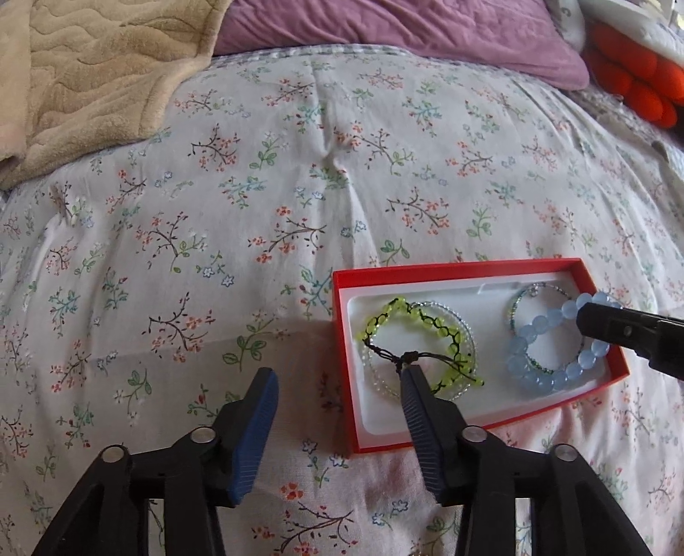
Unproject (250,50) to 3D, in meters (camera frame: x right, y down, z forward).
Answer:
(-0.161, -0.415, 0.419)

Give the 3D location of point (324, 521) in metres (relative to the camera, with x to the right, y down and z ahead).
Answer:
(-0.010, 0.126, 0.135)

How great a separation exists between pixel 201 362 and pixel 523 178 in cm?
34.9

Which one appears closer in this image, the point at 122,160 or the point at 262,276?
the point at 262,276

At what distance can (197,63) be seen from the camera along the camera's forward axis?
350mm

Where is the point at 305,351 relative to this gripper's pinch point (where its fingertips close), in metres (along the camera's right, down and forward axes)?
(-0.023, 0.005, 0.060)

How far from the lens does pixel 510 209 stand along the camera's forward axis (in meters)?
0.265

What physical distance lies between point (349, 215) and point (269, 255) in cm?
7.1

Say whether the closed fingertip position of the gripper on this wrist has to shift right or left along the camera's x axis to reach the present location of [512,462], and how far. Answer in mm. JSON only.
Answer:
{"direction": "right", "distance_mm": 42}

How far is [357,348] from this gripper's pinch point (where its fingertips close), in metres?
0.027

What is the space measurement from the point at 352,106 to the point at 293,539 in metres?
0.372

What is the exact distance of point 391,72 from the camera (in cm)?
33.0

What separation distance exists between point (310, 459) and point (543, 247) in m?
0.261

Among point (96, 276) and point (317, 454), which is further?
point (96, 276)

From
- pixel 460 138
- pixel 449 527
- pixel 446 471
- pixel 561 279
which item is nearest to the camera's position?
pixel 446 471

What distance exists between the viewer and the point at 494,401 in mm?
148

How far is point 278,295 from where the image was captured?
0.209 m

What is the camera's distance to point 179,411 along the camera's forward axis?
166 mm

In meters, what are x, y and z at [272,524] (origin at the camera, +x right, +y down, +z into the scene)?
(-0.038, 0.129, 0.132)

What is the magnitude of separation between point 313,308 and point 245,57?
43.7cm

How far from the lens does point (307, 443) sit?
0.528 feet

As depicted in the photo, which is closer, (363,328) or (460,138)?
(363,328)

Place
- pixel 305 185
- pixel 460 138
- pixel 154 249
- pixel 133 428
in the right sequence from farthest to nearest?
pixel 460 138 > pixel 305 185 > pixel 154 249 > pixel 133 428

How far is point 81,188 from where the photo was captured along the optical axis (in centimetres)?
27.5

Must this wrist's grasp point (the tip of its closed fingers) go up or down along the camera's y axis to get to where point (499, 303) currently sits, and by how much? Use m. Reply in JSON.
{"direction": "up", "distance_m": 0.025}

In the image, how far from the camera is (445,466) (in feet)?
0.206

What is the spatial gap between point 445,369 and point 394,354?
0.028 meters
